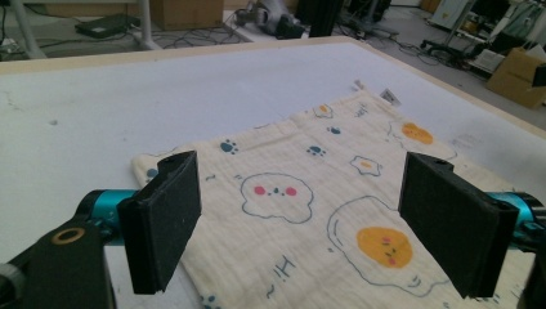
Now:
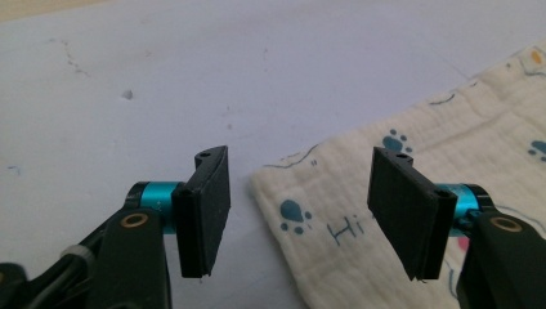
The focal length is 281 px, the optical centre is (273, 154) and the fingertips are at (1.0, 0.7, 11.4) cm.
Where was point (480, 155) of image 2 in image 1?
[279, 152]
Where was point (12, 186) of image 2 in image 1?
out of view
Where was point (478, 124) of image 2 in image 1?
[280, 137]
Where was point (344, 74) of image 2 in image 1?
[205, 113]
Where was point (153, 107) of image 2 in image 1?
[71, 129]
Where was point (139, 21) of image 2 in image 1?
[68, 83]
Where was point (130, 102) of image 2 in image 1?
[54, 126]
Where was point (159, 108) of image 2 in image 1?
[75, 130]
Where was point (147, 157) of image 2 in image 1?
[62, 155]
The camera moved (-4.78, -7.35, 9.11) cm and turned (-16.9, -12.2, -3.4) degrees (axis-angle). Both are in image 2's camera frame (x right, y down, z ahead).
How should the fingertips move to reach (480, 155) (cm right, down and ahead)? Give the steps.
Match in image 1: (279, 152)
Lens distortion: small
Corrected for the turn = (279, 152) rotated by (16.9, 12.2, 3.4) degrees = (345, 67)
Shift in x = 345 − 480 = -135 px
Pixels from centre = 345 − 273 = 72 px
Depth = (focal length × move right − pixels from centre × move ahead) / shift = (281 × (-4.78) − 72 × 9.11) / (-135) = (-1343.18 − 655.92) / (-135) = -1999.1 / (-135) = 14.8 cm
Right of the camera ≈ 11.1 cm
Down from the camera ≈ 0.0 cm
Offset = (right, down, depth) − fingertips = (11.1, 0.0, 14.8) − (1.0, 0.7, 11.4) = (10.1, -0.7, 3.4) cm
Between the fingers? no
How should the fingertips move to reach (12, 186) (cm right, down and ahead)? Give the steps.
Match in image 1: out of view, so can't triangulate
Depth ≈ 12.0 cm
Right of the camera ≈ -11.3 cm
Down from the camera ≈ 1.4 cm
Offset = (right, down, depth) − fingertips = (-11.3, 1.4, 12.0) − (1.0, 0.7, 11.4) = (-12.3, 0.7, 0.6) cm
Between the fingers? no
